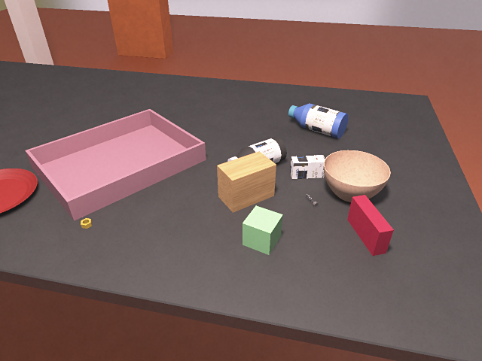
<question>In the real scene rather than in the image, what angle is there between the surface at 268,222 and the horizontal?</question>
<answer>0°.</answer>
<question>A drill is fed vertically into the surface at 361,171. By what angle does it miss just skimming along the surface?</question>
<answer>31°.</answer>
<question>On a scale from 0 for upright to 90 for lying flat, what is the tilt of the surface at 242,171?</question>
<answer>90°.</answer>
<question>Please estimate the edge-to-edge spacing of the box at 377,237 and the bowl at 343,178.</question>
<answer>0.5 inches.</answer>
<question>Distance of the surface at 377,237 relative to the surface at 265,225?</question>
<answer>6.7 inches.</answer>
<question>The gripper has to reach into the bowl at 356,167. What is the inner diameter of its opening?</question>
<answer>4.5 inches.</answer>
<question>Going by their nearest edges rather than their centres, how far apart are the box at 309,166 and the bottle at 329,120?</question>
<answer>5.0 inches.</answer>
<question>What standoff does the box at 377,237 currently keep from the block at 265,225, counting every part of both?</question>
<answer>4.9 inches.</answer>
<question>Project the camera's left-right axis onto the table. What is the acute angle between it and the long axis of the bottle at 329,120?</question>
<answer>36°.</answer>
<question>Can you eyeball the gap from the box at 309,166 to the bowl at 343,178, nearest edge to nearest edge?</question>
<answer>0.3 inches.</answer>
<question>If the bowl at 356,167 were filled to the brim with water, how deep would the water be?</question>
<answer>2.2 inches.</answer>
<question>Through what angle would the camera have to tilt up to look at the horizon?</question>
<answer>36°.</answer>
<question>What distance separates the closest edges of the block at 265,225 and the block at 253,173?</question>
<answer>2.0 inches.</answer>
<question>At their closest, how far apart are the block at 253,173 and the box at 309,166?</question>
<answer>2.4 inches.</answer>
